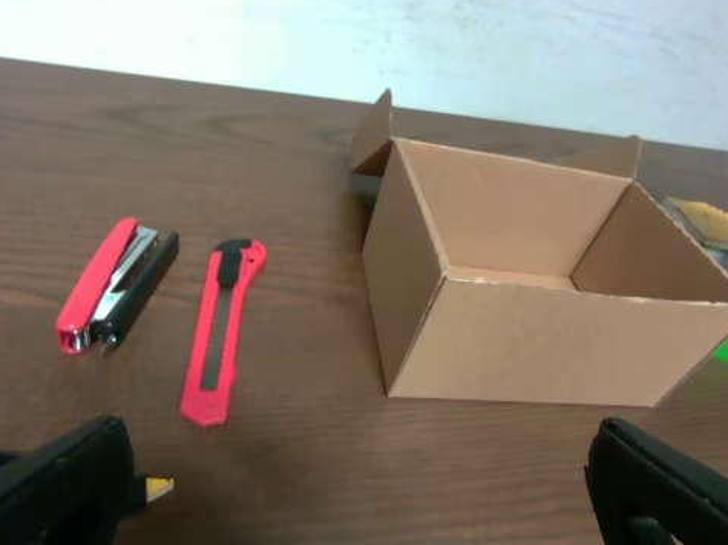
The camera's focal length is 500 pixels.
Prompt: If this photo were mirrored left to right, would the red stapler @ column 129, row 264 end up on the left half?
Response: No

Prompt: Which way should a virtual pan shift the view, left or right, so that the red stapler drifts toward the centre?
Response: Left

